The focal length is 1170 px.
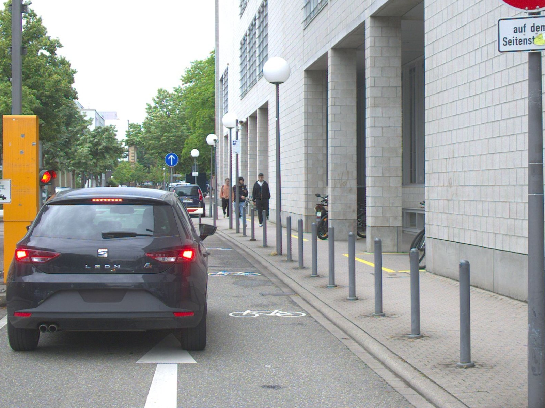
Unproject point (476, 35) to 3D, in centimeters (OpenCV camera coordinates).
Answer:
(278, -228, 1597)

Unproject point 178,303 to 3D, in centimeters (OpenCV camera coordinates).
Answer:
(-76, 81, 948)

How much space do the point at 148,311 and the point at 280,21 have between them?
117 feet

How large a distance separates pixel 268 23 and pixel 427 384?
139 feet

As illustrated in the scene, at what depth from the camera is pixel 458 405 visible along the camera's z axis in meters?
7.88

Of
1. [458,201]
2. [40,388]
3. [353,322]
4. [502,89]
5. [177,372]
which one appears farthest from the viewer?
[458,201]

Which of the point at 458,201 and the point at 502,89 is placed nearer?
the point at 502,89

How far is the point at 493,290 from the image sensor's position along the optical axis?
15.2 metres

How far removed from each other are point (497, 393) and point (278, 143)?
3683 cm

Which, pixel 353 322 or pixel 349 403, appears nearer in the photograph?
pixel 349 403

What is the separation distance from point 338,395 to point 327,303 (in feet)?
20.2

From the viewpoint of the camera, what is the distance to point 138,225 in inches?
380

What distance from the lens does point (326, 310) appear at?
545 inches

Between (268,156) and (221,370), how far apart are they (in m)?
41.0

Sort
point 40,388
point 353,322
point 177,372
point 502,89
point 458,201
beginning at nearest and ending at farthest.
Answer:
point 40,388 → point 177,372 → point 353,322 → point 502,89 → point 458,201

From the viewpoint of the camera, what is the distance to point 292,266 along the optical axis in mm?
20361

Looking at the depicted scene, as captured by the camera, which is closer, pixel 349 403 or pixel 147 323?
pixel 349 403

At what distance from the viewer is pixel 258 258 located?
2343 cm

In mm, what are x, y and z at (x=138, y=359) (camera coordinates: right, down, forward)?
(-1147, 1321, 9949)

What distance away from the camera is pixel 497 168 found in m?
15.0

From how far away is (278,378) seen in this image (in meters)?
9.12

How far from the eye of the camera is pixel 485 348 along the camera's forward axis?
33.9 feet

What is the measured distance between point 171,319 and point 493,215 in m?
6.76
